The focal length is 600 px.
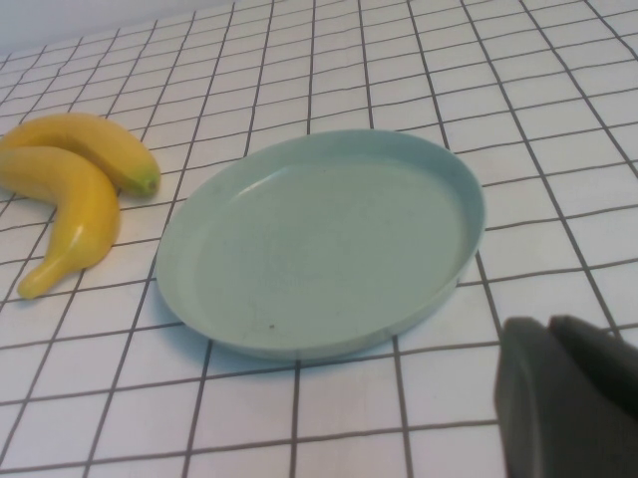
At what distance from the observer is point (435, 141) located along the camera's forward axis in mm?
401

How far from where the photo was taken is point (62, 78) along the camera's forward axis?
24.88 inches

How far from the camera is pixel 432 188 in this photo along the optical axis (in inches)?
14.05

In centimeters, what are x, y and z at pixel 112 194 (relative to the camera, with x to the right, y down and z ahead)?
(-13.3, -3.4, 40.3)

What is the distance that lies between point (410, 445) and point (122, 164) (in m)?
0.275

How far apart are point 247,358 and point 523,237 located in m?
0.156

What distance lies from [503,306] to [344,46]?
343 millimetres

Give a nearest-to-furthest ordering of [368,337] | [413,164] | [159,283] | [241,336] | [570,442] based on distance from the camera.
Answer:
[570,442] → [368,337] → [241,336] → [159,283] → [413,164]

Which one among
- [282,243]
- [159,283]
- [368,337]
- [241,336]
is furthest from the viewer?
[282,243]

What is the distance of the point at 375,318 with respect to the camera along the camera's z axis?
0.291 metres

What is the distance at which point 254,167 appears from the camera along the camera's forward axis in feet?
1.307

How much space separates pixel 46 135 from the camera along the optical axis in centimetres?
46.3

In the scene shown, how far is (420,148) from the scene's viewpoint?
0.372 metres

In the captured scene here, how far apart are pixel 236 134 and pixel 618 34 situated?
0.984 feet

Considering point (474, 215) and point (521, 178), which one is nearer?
point (474, 215)

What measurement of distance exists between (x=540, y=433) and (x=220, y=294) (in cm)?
26.2

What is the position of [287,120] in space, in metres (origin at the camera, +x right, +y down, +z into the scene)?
(-0.018, -0.097, 0.465)

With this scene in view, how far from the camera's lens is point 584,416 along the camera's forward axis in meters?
0.079

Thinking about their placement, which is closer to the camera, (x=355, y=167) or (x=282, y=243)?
(x=282, y=243)

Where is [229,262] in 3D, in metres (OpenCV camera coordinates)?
(-0.047, 0.010, 0.346)

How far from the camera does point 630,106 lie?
38.6cm

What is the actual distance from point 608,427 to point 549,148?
324mm

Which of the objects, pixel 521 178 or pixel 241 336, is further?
pixel 521 178
